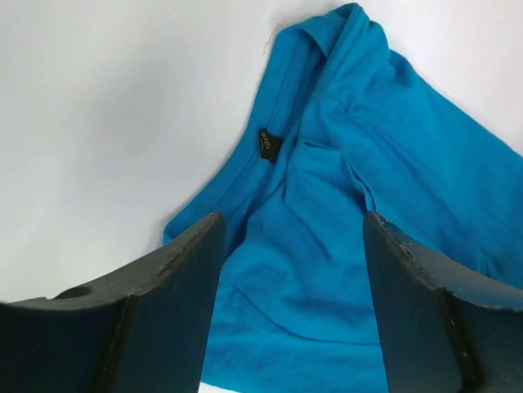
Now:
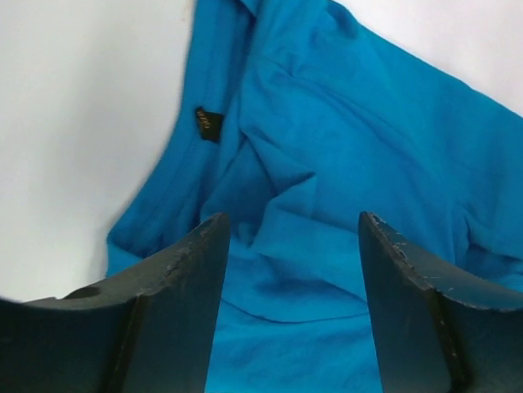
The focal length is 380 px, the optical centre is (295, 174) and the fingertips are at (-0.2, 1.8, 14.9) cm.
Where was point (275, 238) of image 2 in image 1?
[309, 257]
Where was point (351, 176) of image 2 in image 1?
[385, 211]
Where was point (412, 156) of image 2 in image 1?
[446, 202]
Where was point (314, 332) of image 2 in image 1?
[327, 351]
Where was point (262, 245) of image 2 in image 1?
[297, 260]
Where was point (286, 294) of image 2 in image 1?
[309, 310]
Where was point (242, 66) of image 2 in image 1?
[307, 99]
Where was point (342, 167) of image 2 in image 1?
[378, 200]
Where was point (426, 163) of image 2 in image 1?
[458, 211]
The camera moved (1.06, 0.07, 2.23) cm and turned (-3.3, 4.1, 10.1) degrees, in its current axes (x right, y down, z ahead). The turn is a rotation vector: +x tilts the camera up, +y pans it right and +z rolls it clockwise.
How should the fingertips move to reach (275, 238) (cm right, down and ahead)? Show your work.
In image 1: (309, 257)
Lens distortion: small
Corrected for the turn = (309, 257) rotated by (3.3, -4.1, -10.1) degrees = (294, 233)
Disparity in x = 294 − 275 = 19 px
Pixels from centre = 294 − 295 = -1 px
Depth = (focal length × move right − pixels from centre × move ahead) ÷ disparity = (380 × 1.06 − (-1) × 2.23) ÷ 19 = (402.8 − (-2.23)) ÷ 19 = 405.03 ÷ 19 = 21.3 cm
Right of the camera = (x − centre x) × depth ÷ focal length = (275 − 295) × 21.3 ÷ 380 = -1.1 cm
Down from the camera = (y − centre y) × depth ÷ focal length = (238 − 174) × 21.3 ÷ 380 = 3.6 cm
Offset = (right, down, depth) − fingertips = (-1.1, 3.6, 21.3) − (-0.2, 1.8, 14.9) = (-0.9, 1.8, 6.4) cm
Between the fingers? no
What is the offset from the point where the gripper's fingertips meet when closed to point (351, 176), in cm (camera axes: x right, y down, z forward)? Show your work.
In image 1: (385, 211)
Lens distortion: small
Corrected for the turn = (385, 211) rotated by (3.3, -4.1, -10.1) degrees = (360, 175)
Disparity in x = 360 − 351 = 9 px, too small to triangulate
Estimated depth ≈ 24.9 cm
Right of the camera = (x − centre x) × depth ÷ focal length = (351 − 295) × 24.9 ÷ 380 = 3.7 cm
Down from the camera = (y − centre y) × depth ÷ focal length = (176 − 174) × 24.9 ÷ 380 = 0.1 cm
Offset = (right, down, depth) − fingertips = (3.7, 0.1, 24.9) − (-0.2, 1.8, 14.9) = (3.9, -1.7, 10.0) cm
Between the fingers? no
